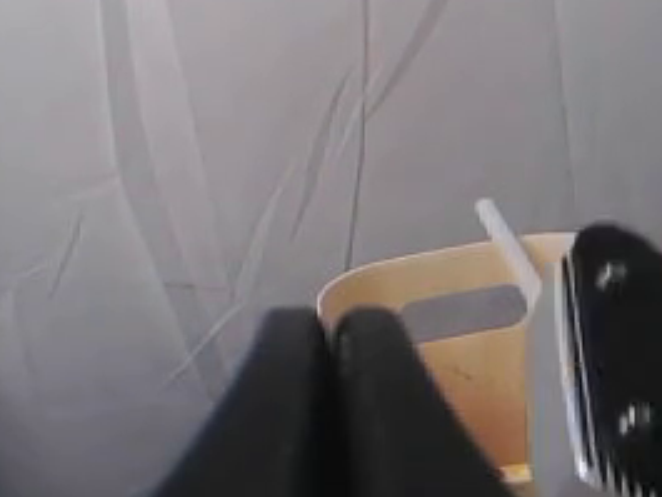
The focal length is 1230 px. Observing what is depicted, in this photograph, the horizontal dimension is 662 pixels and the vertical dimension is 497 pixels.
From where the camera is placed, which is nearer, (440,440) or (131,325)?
(440,440)

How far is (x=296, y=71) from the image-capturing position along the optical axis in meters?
0.834

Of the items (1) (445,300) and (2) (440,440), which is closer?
(2) (440,440)

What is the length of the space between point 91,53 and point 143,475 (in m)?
0.324

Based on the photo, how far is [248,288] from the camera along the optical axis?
34.98 inches

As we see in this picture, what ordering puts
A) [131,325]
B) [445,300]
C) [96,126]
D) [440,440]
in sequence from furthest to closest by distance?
[131,325] → [96,126] → [445,300] → [440,440]

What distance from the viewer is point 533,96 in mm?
865

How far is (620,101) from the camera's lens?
0.875m

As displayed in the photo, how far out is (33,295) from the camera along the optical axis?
2.885 ft

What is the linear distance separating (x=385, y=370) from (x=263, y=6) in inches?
28.89

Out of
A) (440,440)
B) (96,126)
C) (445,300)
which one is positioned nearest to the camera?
(440,440)

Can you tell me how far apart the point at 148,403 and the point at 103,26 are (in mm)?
282

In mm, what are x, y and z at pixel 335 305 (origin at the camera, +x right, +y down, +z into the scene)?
(3, 31, 692)

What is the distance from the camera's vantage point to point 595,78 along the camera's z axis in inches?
34.12

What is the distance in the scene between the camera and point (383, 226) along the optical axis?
883 mm

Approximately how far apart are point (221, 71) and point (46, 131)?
0.125 meters

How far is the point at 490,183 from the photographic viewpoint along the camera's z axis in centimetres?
88.2

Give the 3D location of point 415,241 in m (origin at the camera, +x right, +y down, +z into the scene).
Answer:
(0.061, -0.006, 0.890)

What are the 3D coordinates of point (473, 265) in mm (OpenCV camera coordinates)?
(82, 10, 719)

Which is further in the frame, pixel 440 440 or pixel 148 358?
pixel 148 358

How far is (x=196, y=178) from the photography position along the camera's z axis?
0.853 metres

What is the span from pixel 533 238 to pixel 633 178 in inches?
8.04

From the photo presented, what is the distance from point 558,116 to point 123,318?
341 millimetres
